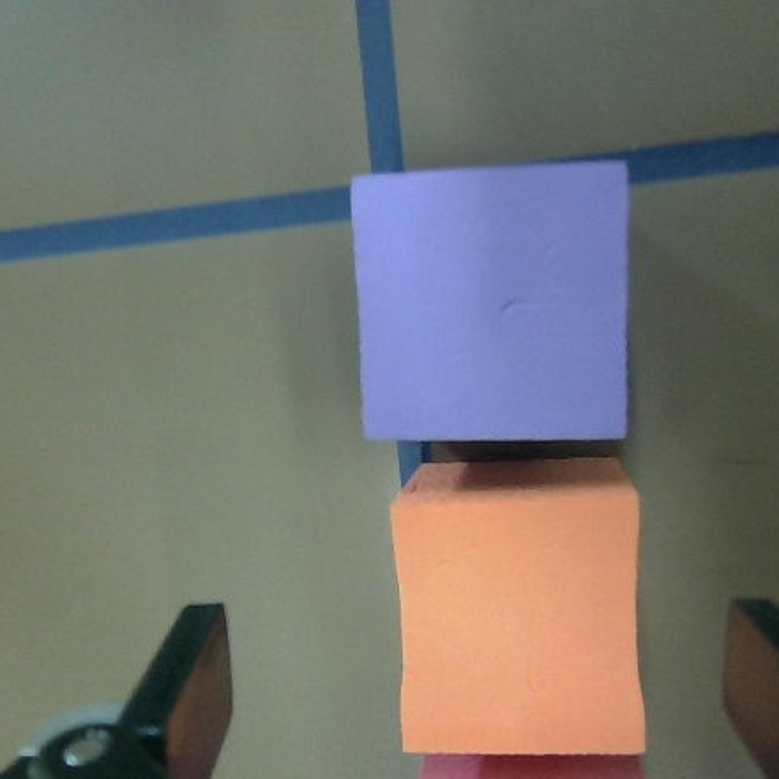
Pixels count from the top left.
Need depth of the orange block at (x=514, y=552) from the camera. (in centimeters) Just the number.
19.0

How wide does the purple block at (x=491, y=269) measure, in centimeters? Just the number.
5.7

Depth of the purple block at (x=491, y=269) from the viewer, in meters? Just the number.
0.177

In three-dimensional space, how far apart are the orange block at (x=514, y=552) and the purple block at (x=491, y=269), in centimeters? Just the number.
6.4

